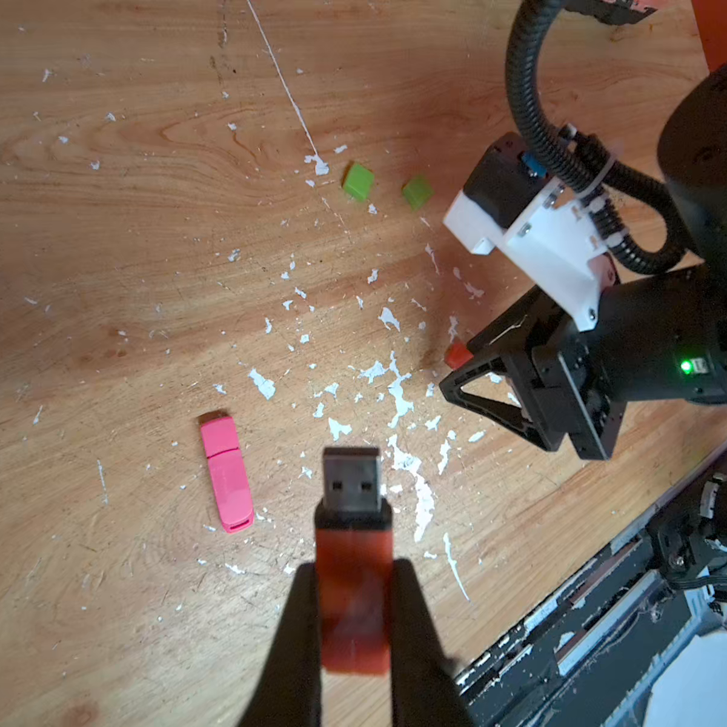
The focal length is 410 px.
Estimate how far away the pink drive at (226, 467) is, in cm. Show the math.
Actual size ≈ 6.3 cm
Edge pixels: (214, 413), (241, 530)
Size in pixels = √((241 − 214)² + (530 − 413)²) = 120 px
Distance = focal length × actual size / size in pixels = 410 × 6.3 / 120 = 21.5 cm
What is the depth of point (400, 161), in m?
0.30
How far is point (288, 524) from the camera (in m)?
0.25
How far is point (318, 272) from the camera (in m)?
0.27
